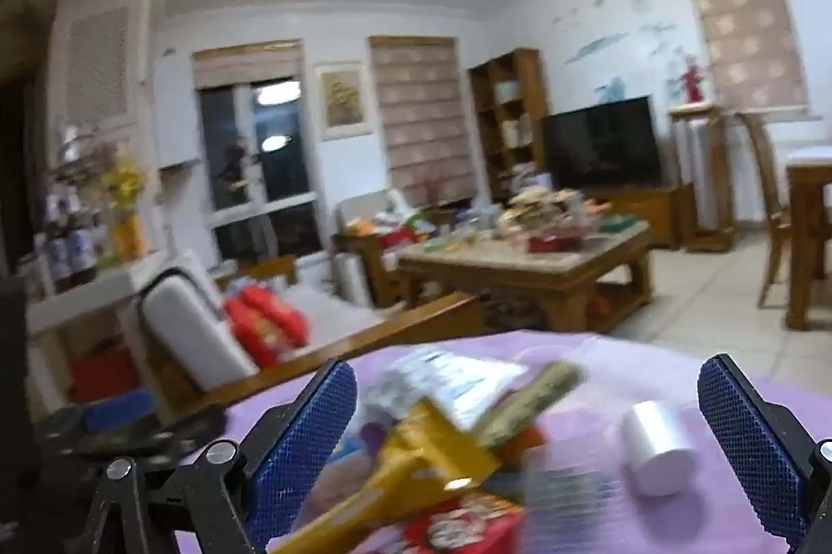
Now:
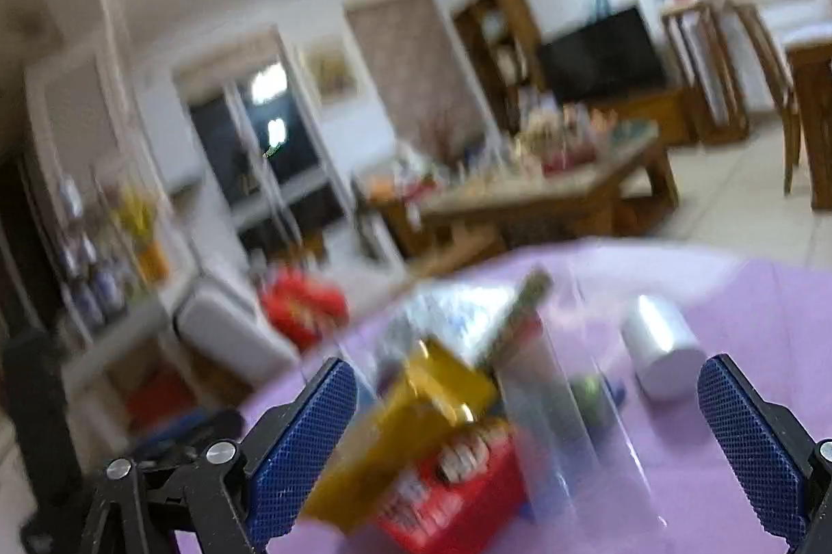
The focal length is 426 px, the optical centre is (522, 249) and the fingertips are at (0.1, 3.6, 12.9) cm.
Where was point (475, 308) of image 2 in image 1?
[473, 378]
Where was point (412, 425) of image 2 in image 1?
[403, 481]
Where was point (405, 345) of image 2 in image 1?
[397, 398]
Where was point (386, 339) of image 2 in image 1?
[376, 388]
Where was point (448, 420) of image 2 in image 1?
[442, 484]
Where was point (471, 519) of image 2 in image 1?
out of view
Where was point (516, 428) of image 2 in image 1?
[511, 505]
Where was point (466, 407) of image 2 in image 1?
[465, 477]
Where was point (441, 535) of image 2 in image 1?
out of view
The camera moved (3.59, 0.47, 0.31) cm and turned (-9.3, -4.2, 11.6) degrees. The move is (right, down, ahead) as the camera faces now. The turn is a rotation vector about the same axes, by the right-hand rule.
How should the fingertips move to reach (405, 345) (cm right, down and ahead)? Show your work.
Same point in image 1: (397, 398)
Lens distortion: small
Without the rotation = (397, 398) rotated by (9.3, 4.2, -11.6) degrees = (459, 340)
Disparity in x = 459 − 405 = 54 px
Pixels from centre = 459 − 522 = -63 px
Depth = (focal length × move right − pixels from centre × move ahead) ÷ disparity = (426 × 3.59 − (-63) × 0.31) ÷ 54 = (1529.34 − (-19.53)) ÷ 54 = 1548.87 ÷ 54 = 28.7 cm
Right of the camera ≈ -8.3 cm
Down from the camera ≈ 6.8 cm
From the fingertips = (right, down, depth) − fingertips = (-8.3, 6.8, 28.7) − (0.1, 3.6, 12.9) = (-8.4, 3.2, 15.8) cm
Between the fingers? no
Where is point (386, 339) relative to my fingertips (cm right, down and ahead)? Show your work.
Same point in image 1: (376, 388)
Lens distortion: small
Without the rotation = (376, 388) rotated by (9.3, 4.2, -11.6) degrees = (437, 335)
Disparity in x = 437 − 386 = 51 px
Pixels from centre = 437 − 522 = -85 px
Depth = (focal length × move right − pixels from centre × move ahead) ÷ disparity = (426 × 3.59 − (-85) × 0.31) ÷ 51 = (1529.34 − (-26.35)) ÷ 51 = 1555.69 ÷ 51 = 30.5 cm
Right of the camera ≈ -10.3 cm
Down from the camera ≈ 6.8 cm
From the fingertips = (right, down, depth) − fingertips = (-10.3, 6.8, 30.5) − (0.1, 3.6, 12.9) = (-10.4, 3.2, 17.6) cm
Between the fingers? no
